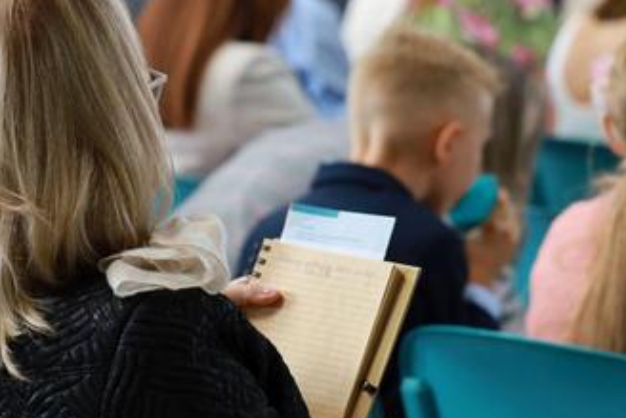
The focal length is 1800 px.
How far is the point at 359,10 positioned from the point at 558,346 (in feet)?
15.0

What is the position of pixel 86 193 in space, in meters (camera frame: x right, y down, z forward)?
(-0.21, -0.01, 1.68)

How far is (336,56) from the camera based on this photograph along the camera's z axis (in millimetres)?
6523

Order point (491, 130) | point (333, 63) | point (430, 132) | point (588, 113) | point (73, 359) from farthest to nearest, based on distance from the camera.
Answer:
point (333, 63)
point (588, 113)
point (491, 130)
point (430, 132)
point (73, 359)

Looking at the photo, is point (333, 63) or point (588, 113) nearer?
point (588, 113)

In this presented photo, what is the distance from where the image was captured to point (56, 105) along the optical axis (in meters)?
1.67

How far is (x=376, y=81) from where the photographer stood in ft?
10.0

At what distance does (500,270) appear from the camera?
357 cm

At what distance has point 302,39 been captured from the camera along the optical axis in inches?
250

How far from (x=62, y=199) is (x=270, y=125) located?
2993mm

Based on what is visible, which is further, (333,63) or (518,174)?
(333,63)

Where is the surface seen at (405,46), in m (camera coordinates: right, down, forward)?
(0.16, -0.28, 3.11)

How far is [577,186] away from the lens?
4.53 metres

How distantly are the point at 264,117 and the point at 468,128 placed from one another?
1.60 metres

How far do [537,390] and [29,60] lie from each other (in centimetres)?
112

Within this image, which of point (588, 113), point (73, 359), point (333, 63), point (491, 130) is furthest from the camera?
point (333, 63)

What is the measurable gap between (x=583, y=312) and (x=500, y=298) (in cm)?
97

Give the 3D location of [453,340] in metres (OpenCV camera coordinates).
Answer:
(0.20, 0.19, 2.58)

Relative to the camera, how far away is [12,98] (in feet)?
5.46

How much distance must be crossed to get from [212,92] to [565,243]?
175 centimetres

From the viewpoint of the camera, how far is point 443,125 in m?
3.03

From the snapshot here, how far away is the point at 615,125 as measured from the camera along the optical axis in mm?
2956

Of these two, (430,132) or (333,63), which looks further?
(333,63)
